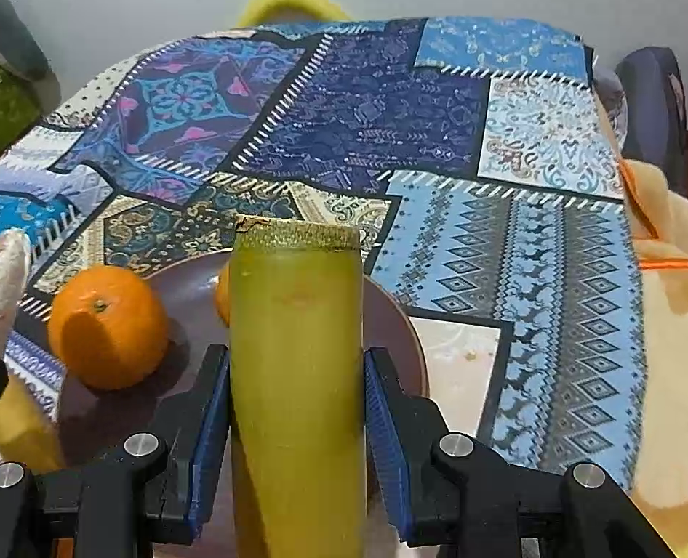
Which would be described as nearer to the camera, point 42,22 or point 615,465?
point 615,465

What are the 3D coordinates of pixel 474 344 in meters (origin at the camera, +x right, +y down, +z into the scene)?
(0.071, 0.036, 0.235)

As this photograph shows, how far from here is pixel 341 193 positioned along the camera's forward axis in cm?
35.0

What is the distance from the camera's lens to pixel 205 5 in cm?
108.9

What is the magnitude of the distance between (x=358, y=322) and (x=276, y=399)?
0.028 meters

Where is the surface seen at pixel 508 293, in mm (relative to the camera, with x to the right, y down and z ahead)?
(98, 10, 256)

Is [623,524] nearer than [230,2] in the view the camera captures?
Yes

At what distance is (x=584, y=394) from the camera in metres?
0.202

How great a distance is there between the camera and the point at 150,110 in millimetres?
420

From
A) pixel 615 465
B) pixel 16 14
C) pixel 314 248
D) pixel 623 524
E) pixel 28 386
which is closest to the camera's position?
pixel 623 524

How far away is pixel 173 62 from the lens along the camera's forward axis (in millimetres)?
464

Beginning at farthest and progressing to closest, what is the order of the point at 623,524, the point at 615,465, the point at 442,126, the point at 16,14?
the point at 16,14
the point at 442,126
the point at 615,465
the point at 623,524

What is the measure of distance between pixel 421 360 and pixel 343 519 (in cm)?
12.3

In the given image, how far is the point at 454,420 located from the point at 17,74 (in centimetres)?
167.3

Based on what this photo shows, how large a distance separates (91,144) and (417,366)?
384mm

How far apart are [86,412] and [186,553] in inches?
3.94

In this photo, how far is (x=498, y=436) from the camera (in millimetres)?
198

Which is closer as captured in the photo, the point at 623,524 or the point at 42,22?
the point at 623,524

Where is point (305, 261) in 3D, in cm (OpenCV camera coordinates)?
(-0.9, -0.4, 10.6)

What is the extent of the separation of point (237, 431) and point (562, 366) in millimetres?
180

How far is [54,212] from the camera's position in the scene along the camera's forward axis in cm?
31.7

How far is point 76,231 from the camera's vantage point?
329 millimetres

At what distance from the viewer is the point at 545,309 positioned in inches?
9.61
